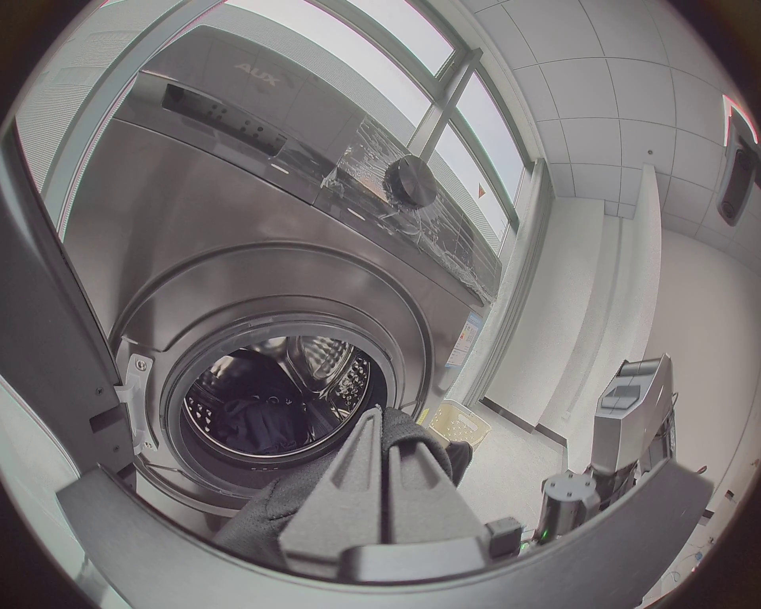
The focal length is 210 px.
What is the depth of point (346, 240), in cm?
19.1
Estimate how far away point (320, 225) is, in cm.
17.3
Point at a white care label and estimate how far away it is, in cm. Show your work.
Position in the image: (471, 328)
Endpoints: (453, 367), (477, 316)
Apparent size = √((477 - 453)² + (367 - 316)²) = 56 px
Physical size ≈ 10.9 cm
Distance from the camera = focal length × physical size / apparent size = 210 × 10.9 / 56 = 40.9 cm
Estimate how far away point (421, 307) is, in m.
0.28
